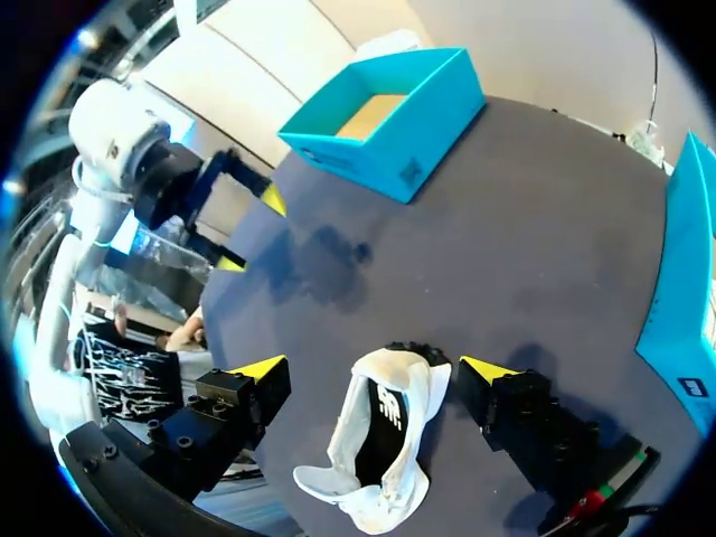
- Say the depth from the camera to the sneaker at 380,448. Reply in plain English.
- The camera is 24.3 cm from the sneaker at 380,448.
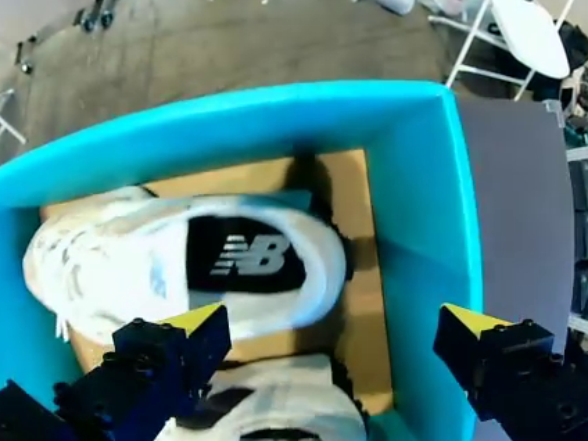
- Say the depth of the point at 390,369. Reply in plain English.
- The camera is 26.3 cm from the point at 390,369.
